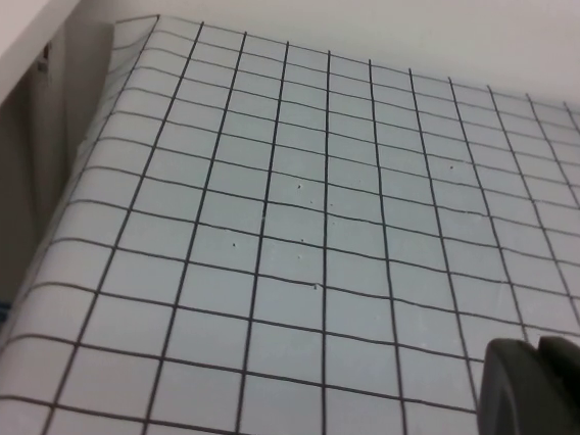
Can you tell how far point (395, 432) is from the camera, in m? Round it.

0.35m or so.

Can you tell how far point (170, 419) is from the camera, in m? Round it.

0.33m or so.

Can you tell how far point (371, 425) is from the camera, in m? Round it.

0.35m or so.

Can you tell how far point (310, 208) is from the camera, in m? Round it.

0.49m or so.

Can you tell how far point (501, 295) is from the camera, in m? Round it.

0.46m or so.

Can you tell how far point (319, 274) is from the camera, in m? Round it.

0.44m or so.

